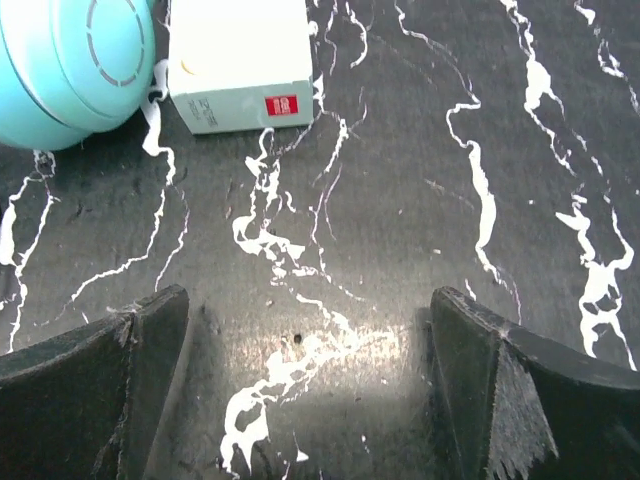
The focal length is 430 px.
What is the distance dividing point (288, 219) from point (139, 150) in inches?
2.95

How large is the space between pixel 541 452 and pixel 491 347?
0.083 ft

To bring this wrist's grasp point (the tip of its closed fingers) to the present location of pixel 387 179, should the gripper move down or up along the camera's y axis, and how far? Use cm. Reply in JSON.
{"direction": "up", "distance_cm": 4.5}

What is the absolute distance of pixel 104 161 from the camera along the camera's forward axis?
192 millimetres

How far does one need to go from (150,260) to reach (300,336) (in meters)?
0.07

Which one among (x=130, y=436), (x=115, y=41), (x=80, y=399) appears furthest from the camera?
(x=115, y=41)

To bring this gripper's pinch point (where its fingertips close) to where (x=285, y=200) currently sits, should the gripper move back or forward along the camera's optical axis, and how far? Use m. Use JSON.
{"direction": "forward", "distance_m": 0.033}

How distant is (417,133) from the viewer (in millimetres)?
192

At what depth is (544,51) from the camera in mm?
207

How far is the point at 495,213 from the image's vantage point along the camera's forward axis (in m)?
0.18

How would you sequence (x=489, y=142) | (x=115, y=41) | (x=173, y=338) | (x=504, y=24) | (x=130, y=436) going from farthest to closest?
1. (x=504, y=24)
2. (x=489, y=142)
3. (x=115, y=41)
4. (x=173, y=338)
5. (x=130, y=436)

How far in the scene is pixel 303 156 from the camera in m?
0.19

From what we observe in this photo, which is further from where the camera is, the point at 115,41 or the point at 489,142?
the point at 489,142

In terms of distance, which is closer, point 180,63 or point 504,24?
point 180,63

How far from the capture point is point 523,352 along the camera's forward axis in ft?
0.28

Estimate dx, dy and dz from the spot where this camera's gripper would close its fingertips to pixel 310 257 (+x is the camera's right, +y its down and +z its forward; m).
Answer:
(0.001, -0.012, 0.024)

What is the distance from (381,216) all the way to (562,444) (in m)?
0.12

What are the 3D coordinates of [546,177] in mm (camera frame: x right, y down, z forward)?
(97, -27, 183)

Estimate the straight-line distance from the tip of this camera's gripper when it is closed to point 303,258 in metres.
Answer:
0.03

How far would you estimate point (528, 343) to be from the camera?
0.296 ft

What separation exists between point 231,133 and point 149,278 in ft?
0.24

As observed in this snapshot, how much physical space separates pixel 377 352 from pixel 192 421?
0.232 ft

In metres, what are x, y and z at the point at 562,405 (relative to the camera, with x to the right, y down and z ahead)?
(0.038, 0.026, 0.067)

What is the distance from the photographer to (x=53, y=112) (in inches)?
6.03

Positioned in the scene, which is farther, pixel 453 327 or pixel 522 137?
pixel 522 137

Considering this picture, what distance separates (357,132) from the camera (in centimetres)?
19.3

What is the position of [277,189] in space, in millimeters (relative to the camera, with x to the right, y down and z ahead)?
(-18, -21, 184)
